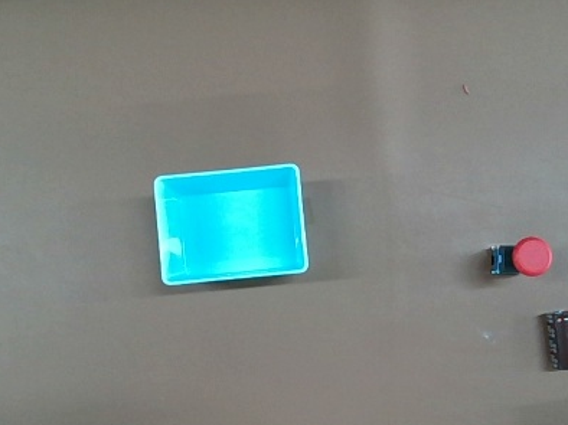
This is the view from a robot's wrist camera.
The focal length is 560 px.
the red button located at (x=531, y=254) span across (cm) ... 4.0
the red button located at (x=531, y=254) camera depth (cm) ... 56.1
